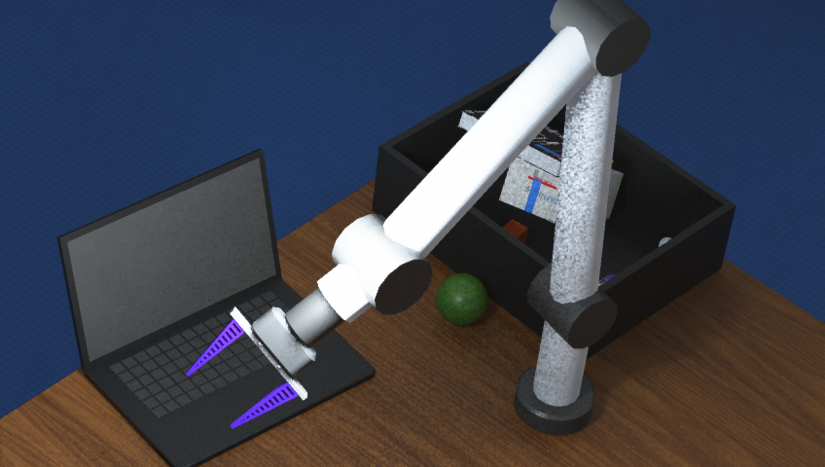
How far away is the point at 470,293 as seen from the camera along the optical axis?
3651 mm

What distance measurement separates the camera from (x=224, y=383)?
11.660ft

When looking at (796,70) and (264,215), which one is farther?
(796,70)

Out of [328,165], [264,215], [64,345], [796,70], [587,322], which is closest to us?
[587,322]

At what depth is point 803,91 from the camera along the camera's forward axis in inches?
212.16

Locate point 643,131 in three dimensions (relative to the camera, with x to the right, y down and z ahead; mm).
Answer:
(446, -196, 5250)

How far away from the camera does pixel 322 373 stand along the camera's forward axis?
358.7 cm

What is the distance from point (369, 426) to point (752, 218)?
172.3 cm

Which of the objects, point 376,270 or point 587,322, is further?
point 587,322

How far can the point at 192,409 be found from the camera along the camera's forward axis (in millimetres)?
3516

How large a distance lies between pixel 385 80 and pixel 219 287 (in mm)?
1697

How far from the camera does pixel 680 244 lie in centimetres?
368.9

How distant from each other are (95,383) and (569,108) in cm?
76.1

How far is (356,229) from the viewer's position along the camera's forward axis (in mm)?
3086

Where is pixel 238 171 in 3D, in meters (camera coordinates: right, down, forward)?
(-0.230, -0.082, 3.607)

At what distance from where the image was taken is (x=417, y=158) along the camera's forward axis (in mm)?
3843

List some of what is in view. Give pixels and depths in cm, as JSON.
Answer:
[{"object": "ball", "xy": [461, 299], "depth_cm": 364.8}]

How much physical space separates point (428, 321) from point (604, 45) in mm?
717
